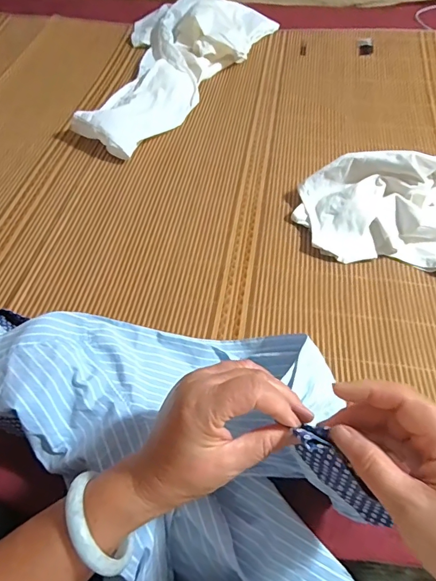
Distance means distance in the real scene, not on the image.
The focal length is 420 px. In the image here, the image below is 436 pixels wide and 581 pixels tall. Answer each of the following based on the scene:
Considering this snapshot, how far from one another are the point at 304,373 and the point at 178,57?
2.648 ft

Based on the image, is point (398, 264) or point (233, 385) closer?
point (233, 385)

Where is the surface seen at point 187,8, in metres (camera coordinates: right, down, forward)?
(-0.073, -0.676, 0.999)

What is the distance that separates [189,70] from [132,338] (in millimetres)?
669

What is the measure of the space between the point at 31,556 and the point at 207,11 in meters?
1.039

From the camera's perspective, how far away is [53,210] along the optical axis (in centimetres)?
67.0

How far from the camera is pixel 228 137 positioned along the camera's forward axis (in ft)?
2.602

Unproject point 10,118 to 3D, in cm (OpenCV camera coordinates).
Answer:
(-41.9, -34.8, 85.4)

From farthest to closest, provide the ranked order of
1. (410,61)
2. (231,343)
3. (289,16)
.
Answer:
(289,16) > (410,61) > (231,343)

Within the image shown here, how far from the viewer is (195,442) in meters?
0.285

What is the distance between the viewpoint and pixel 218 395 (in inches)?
11.21

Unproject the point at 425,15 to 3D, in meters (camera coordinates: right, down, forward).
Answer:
(0.565, -0.752, 1.126)

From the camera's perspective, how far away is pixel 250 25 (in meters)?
1.016

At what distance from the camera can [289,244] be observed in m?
0.628

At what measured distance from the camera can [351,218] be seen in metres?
0.602

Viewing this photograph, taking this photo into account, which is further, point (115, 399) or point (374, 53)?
point (374, 53)

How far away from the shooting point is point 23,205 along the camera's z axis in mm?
671

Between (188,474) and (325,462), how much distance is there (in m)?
0.099

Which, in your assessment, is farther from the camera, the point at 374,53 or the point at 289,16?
the point at 289,16

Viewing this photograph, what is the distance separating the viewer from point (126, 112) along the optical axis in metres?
0.772

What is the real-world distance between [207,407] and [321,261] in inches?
15.00

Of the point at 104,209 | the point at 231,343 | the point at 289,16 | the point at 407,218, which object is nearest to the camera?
the point at 231,343

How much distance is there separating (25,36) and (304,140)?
2.498 ft
